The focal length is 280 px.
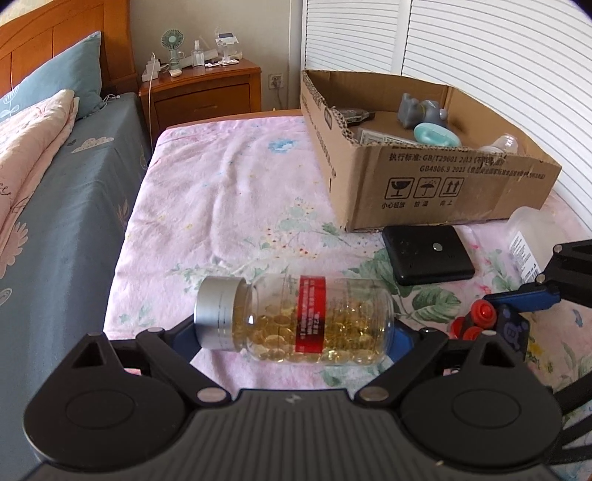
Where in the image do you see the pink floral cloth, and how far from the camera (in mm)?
[222, 192], 242 mm

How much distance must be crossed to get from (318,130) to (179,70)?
3.249ft

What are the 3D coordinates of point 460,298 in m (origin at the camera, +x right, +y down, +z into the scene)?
(0.120, 0.036, 0.170)

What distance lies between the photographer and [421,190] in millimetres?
183

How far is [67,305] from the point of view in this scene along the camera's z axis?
252 millimetres

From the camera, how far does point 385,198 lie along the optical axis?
0.186 metres

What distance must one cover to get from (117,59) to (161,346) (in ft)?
4.112

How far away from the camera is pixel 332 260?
0.191 meters

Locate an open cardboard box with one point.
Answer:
(437, 185)

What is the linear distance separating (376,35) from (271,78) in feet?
2.500

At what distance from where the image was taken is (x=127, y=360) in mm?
79

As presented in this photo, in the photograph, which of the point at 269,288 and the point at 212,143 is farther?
the point at 212,143

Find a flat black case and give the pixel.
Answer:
(426, 254)

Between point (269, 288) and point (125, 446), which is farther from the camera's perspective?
point (269, 288)

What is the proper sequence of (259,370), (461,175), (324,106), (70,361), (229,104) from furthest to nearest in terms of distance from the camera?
(229,104)
(324,106)
(461,175)
(259,370)
(70,361)

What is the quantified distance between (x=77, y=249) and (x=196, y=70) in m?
0.937

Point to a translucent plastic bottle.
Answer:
[533, 237]

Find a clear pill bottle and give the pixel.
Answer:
[296,322]

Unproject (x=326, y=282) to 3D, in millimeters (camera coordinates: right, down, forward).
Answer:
(15, 16, 125)

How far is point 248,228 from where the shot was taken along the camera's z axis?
0.214 metres

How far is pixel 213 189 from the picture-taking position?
9.70 inches

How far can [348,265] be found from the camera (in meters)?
0.189
